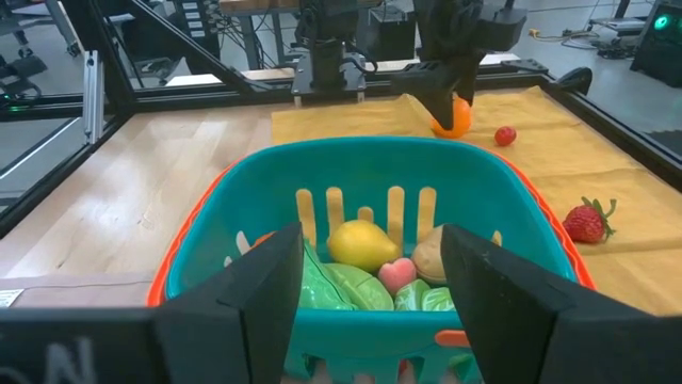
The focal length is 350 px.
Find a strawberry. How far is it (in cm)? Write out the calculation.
Position in the image: (586, 223)
Endpoints: (587, 242), (590, 201)
Span in pixels = √((590 − 587)² + (242 − 201)²) = 41 px
Physical span ≈ 3.7 cm
Distance = focal length × physical span / span in pixels = 350 × 3.7 / 41 = 31.6 cm
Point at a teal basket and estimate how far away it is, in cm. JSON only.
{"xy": [363, 340], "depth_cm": 15.4}
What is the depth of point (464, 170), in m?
0.271
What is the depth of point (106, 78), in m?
0.542
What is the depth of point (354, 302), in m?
0.226
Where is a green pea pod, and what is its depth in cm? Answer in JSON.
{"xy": [408, 297], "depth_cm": 23.2}
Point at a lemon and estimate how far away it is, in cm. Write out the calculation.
Position in the image: (360, 245)
Endpoints: (339, 226), (380, 267)
Span in pixels = √((380 − 339)² + (267 − 226)²) = 58 px
Physical span ≈ 4.5 cm
Distance = focal length × physical span / span in pixels = 350 × 4.5 / 58 = 27.2 cm
